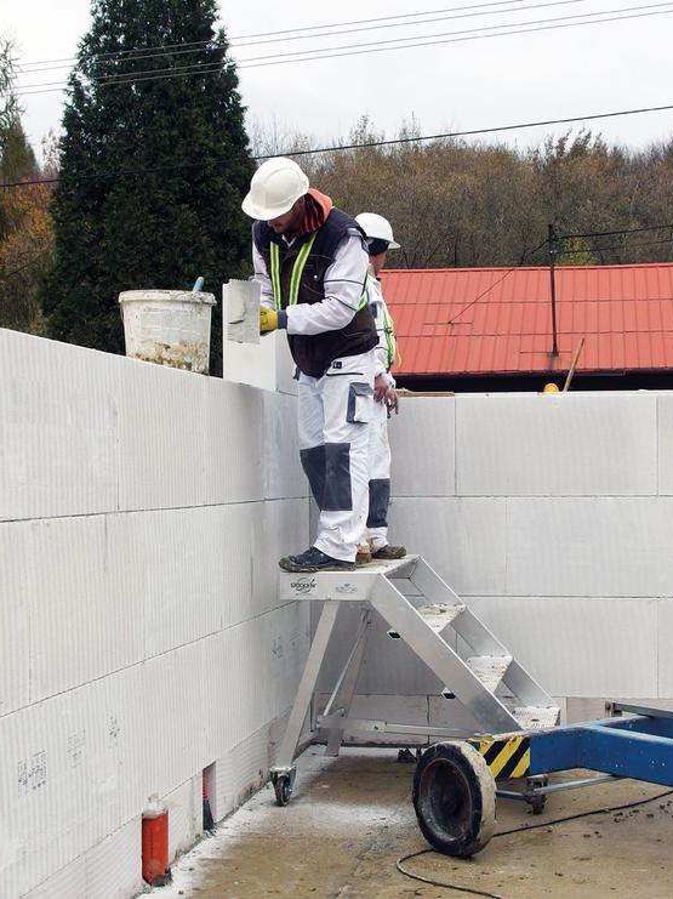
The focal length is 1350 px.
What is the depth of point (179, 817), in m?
5.199
